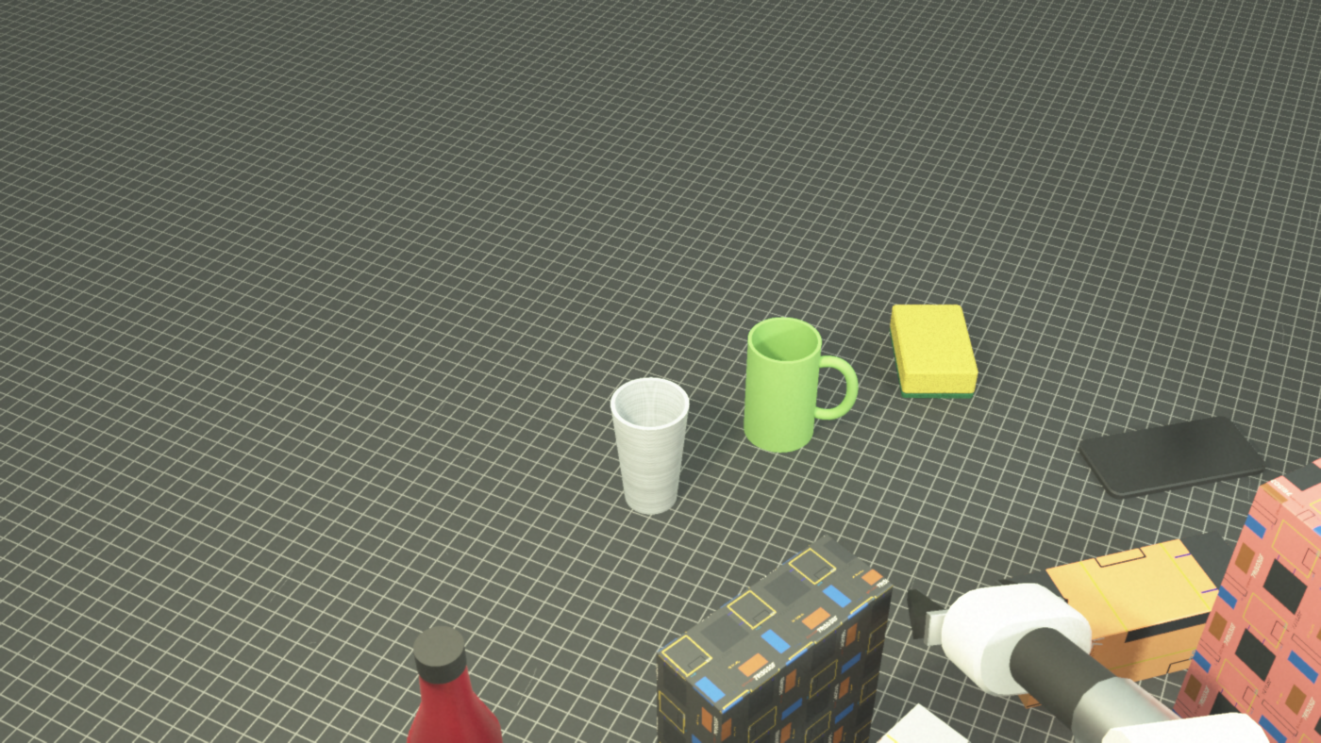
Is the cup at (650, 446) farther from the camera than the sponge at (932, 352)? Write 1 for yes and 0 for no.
0

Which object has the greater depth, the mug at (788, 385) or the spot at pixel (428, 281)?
The spot at pixel (428, 281).

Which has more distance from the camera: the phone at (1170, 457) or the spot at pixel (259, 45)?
The spot at pixel (259, 45).

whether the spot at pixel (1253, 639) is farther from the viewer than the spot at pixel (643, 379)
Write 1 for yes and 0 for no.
0

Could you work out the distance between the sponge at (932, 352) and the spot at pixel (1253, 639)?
Approximately 0.50 meters.

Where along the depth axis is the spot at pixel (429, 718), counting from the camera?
Approximately 0.85 meters.

